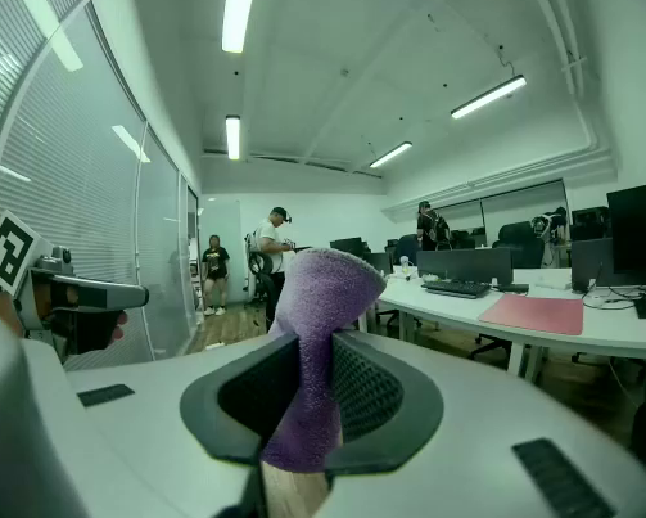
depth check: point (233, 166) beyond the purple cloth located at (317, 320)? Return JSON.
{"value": true}

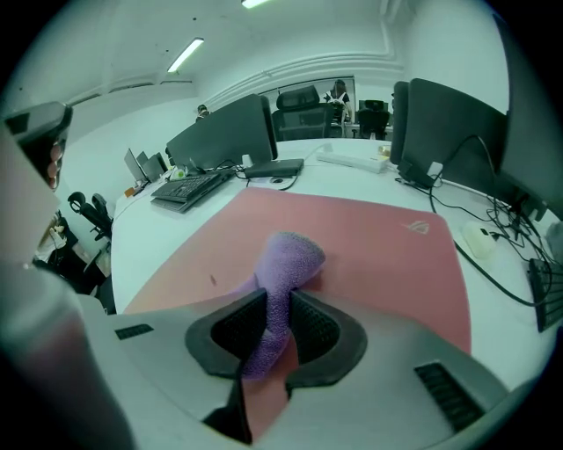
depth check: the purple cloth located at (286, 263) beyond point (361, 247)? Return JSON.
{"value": false}

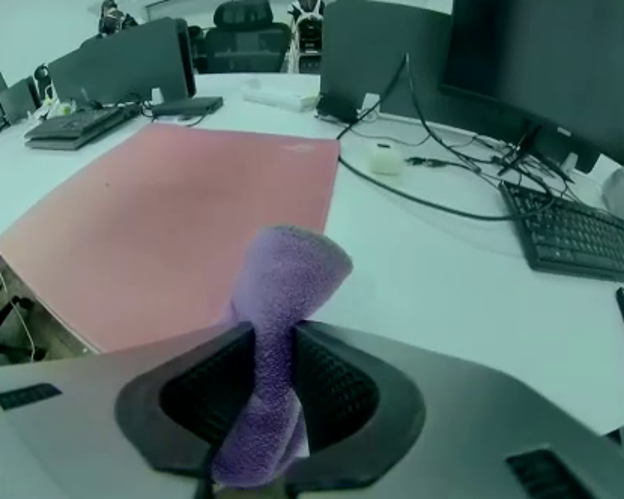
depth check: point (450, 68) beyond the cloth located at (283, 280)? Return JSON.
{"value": true}

